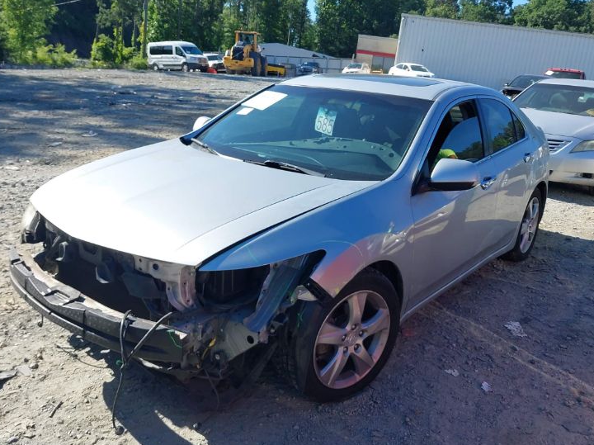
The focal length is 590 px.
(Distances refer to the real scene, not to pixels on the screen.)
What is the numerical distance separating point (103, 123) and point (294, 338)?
956 centimetres

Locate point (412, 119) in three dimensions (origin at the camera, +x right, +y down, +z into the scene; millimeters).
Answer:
(744, -667, 3810)

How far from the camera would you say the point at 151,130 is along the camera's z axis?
35.4ft

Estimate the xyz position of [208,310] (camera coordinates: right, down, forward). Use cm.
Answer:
(-40, 40, 264)

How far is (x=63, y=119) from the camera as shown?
37.4 feet

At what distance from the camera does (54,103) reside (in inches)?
533

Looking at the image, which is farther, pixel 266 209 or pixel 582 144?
pixel 582 144

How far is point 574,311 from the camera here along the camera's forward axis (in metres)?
4.61

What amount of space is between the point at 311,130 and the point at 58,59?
37.0 metres

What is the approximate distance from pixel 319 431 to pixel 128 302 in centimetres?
114

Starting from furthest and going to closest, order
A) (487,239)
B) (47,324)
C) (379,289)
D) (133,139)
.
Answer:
(133,139), (487,239), (47,324), (379,289)

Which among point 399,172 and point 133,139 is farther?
point 133,139

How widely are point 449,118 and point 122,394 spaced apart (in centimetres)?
268

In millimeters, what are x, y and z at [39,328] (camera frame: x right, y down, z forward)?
(-1621, 664, 3658)

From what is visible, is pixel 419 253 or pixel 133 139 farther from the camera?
pixel 133 139

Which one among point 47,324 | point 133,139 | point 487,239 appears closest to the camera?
point 47,324

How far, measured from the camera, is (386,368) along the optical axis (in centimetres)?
354

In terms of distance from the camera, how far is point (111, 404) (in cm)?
301

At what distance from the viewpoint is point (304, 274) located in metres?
2.74

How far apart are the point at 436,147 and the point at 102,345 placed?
2.33 meters

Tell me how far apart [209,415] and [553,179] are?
683 centimetres

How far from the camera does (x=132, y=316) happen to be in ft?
8.77

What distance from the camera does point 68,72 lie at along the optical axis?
25.5 m
